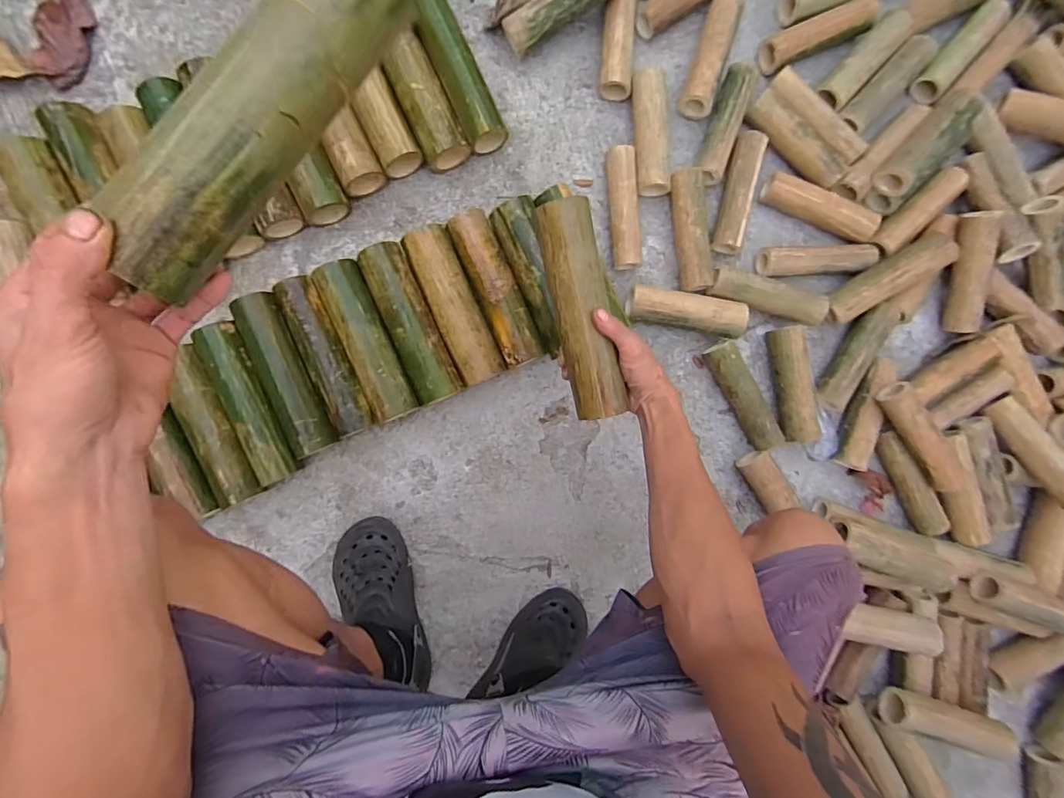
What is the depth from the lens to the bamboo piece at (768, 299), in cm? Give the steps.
Opposite edges: (714, 279), (827, 316)
Physical span across the view ~ 18.7 cm
Span in pixels = sqrt((827 - 714)**2 + (316 - 279)**2) = 119 px
Focal length ~ 480 px
Distance = focal length * physical span / span in pixels = 480 * 18.7 / 119 = 75.4 cm
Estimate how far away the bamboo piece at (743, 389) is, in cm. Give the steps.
Opposite edges: (715, 345), (770, 449)
Physical span across the view ~ 18.7 cm
Span in pixels = sqrt((770 - 715)**2 + (449 - 345)**2) = 118 px
Distance = focal length * physical span / span in pixels = 480 * 18.7 / 118 = 76.1 cm
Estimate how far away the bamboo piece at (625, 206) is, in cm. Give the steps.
Opposite edges: (618, 145), (627, 270)
Physical span across the view ~ 19.6 cm
Span in pixels = sqrt((627 - 618)**2 + (270 - 145)**2) = 125 px
Distance = focal length * physical span / span in pixels = 480 * 19.6 / 125 = 75.3 cm
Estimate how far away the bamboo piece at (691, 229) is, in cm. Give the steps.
Opposite edges: (684, 168), (698, 292)
Physical span across the view ~ 19.3 cm
Span in pixels = sqrt((698 - 684)**2 + (292 - 168)**2) = 125 px
Distance = focal length * physical span / span in pixels = 480 * 19.3 / 125 = 74.1 cm
